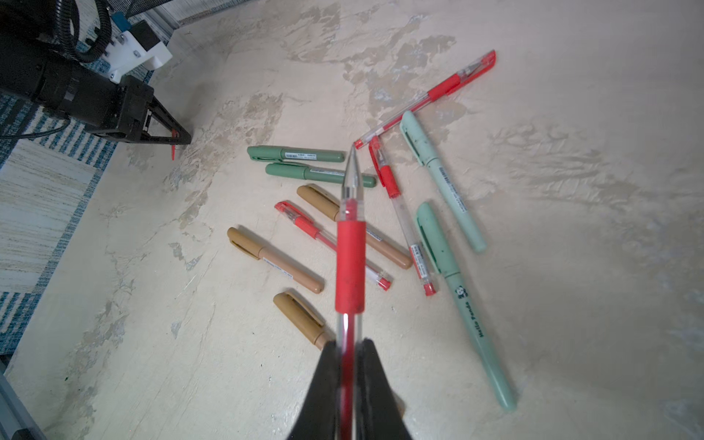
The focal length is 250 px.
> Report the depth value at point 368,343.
around 91 mm
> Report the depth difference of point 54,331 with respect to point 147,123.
around 55 mm
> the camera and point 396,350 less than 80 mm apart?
no
